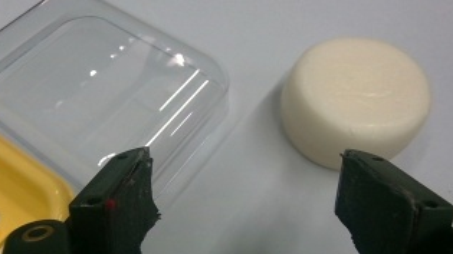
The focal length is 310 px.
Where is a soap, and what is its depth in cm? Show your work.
Pixel: (357, 102)
Edges: (280, 116), (429, 84)
Size in the image = sqrt((429 - 280)^2 + (116 - 84)^2) = 152 px
Actual size ≈ 6.7 cm
Distance = focal length * actual size / size in the image = 310 * 6.7 / 152 = 13.7 cm
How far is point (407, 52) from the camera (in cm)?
19.5
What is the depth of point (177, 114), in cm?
17.6
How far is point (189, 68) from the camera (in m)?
0.191
